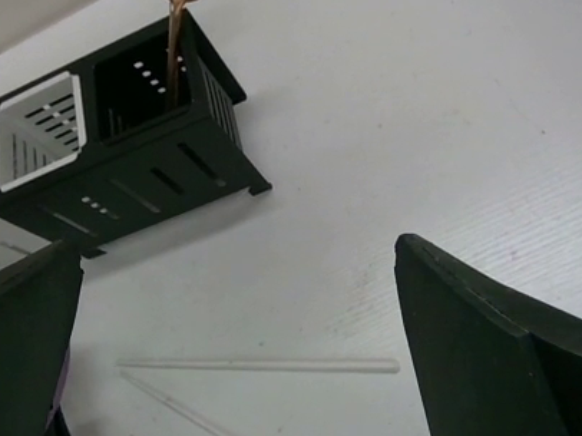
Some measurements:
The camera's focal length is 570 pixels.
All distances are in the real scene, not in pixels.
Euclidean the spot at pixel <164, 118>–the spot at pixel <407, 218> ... 201 mm.
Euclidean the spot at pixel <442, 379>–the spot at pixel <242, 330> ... 353 mm.
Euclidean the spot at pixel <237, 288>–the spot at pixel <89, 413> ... 161 mm.
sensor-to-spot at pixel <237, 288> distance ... 470 mm.
